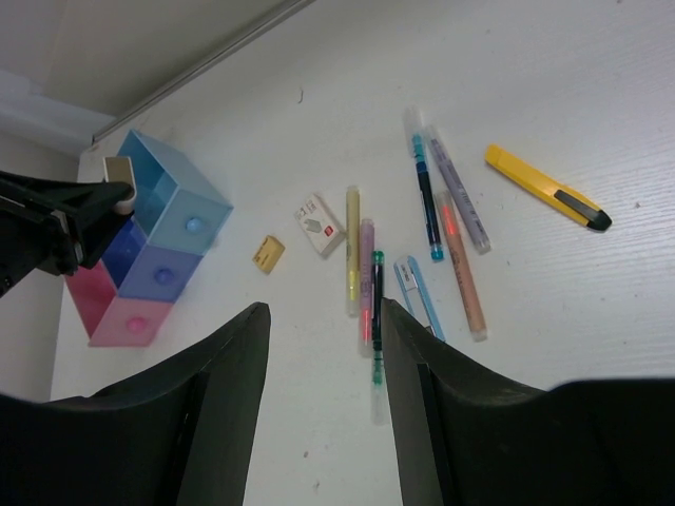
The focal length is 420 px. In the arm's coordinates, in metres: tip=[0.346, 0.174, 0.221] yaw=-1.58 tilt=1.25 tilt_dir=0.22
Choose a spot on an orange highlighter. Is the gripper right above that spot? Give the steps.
Orange highlighter: pixel (444, 200)
Where the gripper would land: (487, 347)
Offset right in the image ≈ -0.018 m
Offset up in the image ≈ 0.117 m
Image right, in the arm's axes = (cos(yaw), sin(yaw)) = (cos(-1.58), sin(-1.58)) = (-0.009, -1.000)
Image up, in the arm's axes = (-sin(yaw), cos(yaw)) = (1.000, -0.009)
Move = offset right × image right + offset up × image up = -0.018 × (-0.009, -1.000) + 0.117 × (1.000, -0.009) = (0.117, 0.017) m
Target = tip + move = (0.346, 0.174) + (0.117, 0.017) = (0.463, 0.191) m
Distance to move = √(0.117² + 0.017²) = 0.118 m
Lined up (within 0.02 m)? 0.118 ≥ 0.02, so no
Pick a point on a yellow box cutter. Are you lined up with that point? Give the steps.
Yellow box cutter: pixel (559, 195)
Where the gripper would land: (487, 347)
Offset right in the image ≈ 0.064 m
Offset up in the image ≈ 0.099 m
Image right, in the arm's axes = (cos(yaw), sin(yaw)) = (cos(-1.58), sin(-1.58)) = (-0.009, -1.000)
Image up, in the arm's axes = (-sin(yaw), cos(yaw)) = (1.000, -0.009)
Move = offset right × image right + offset up × image up = 0.064 × (-0.009, -1.000) + 0.099 × (1.000, -0.009) = (0.098, -0.065) m
Target = tip + move = (0.346, 0.174) + (0.098, -0.065) = (0.444, 0.109) m
Distance to move = √(0.098² + (-0.065)²) = 0.118 m
Lined up (within 0.02 m)? 0.118 ≥ 0.02, so no
